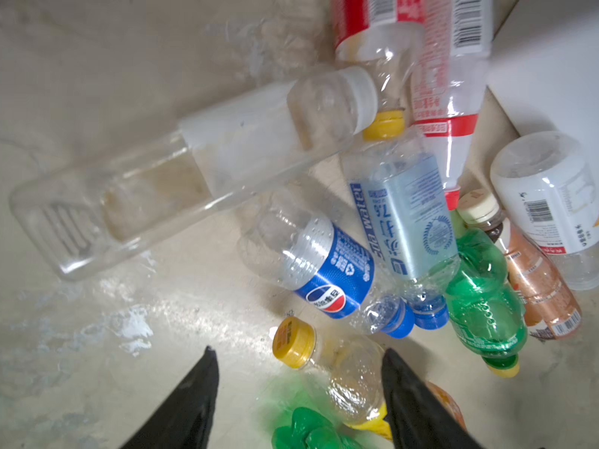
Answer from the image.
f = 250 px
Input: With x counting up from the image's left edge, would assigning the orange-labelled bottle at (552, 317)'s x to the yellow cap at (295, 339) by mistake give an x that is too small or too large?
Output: Too large
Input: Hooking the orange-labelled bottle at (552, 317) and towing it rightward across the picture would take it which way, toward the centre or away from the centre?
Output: Away from the centre
